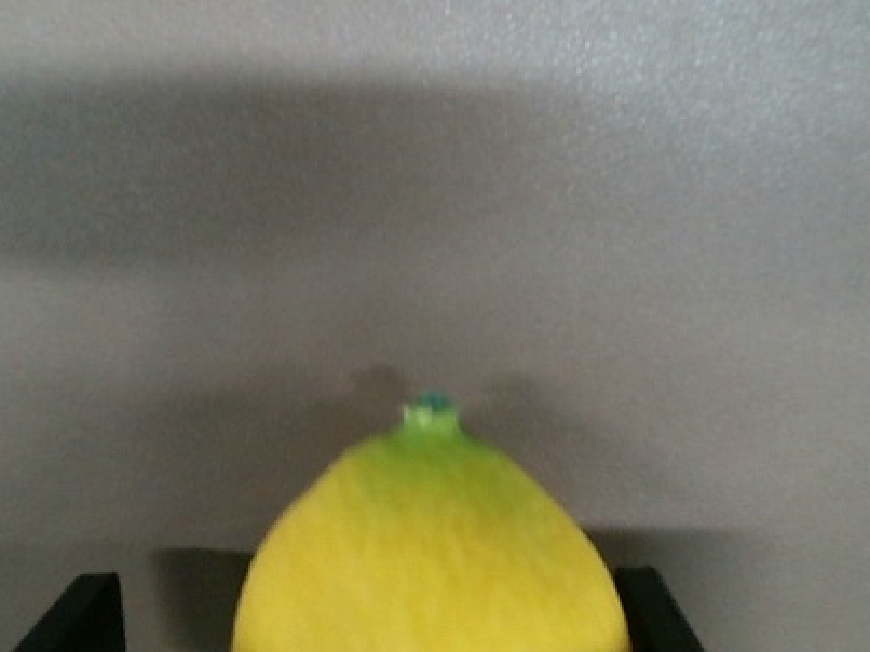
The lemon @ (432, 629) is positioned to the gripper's right.
